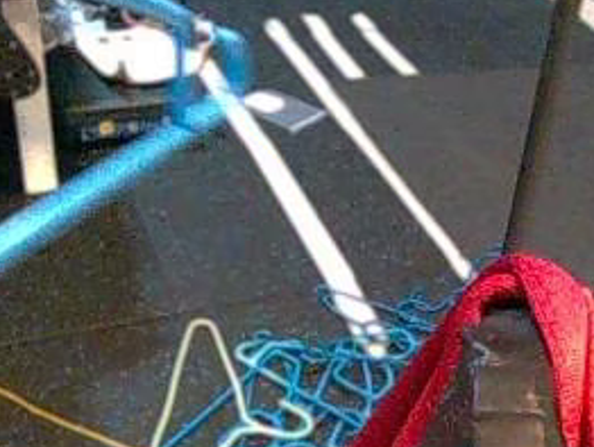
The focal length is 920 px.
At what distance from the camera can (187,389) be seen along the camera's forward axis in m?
1.169

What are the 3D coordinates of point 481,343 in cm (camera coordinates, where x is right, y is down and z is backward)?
(1.7, 1.1, -8.0)

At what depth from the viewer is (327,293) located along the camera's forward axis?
133.9 centimetres

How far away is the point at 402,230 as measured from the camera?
4.856 feet

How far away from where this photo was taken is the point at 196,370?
1.194 m

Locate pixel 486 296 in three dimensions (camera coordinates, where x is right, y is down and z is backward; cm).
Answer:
(2.0, 0.8, -9.5)

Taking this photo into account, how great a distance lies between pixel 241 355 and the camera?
1.224 m

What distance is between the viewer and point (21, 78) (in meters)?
1.091

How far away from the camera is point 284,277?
1363 millimetres

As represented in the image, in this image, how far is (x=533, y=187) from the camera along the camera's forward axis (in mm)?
620

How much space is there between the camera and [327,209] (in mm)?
1512

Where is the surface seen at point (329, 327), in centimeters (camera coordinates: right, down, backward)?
(4.9, 14.3, -127.7)
